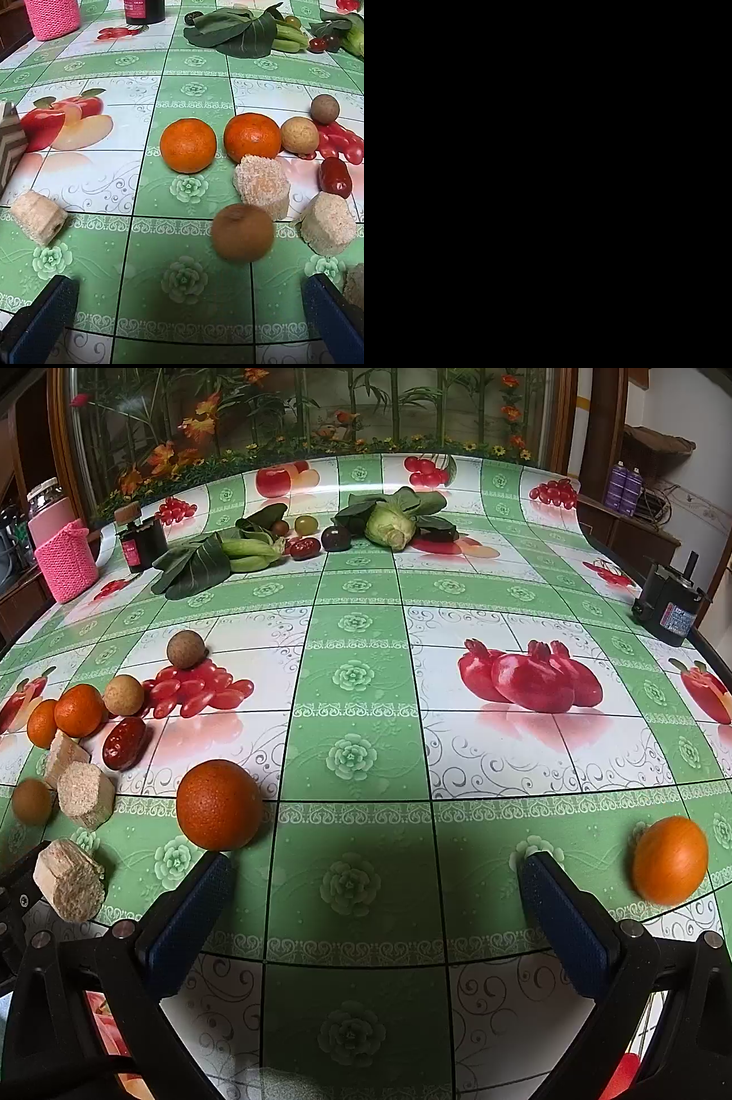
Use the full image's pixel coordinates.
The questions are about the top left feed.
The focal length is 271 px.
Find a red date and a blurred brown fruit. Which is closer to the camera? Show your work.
Red date: pixel (335, 177), depth ≈ 13.0 cm
Blurred brown fruit: pixel (242, 232), depth ≈ 10.3 cm
Compare the depths: 10.3 < 13.0
Closer to the camera: blurred brown fruit
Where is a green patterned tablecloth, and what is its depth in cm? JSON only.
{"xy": [185, 218], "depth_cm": 13.3}
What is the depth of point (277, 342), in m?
0.096
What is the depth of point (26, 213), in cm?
10.8
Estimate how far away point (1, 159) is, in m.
0.131
